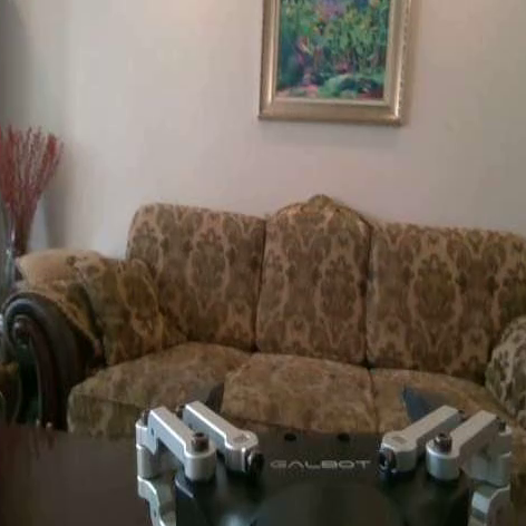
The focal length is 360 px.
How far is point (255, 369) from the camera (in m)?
1.516
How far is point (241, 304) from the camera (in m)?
1.809
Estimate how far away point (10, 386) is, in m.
1.444
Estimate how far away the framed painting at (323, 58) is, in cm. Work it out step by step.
True size ≈ 78.9 cm
Opposite edges: (261, 56), (405, 62)
Size in the image = √((405 − 261)² + (62 − 56)²) = 144 px
Distance = focal length × true size / size in the image = 360 × 78.9 / 144 = 197.3 cm
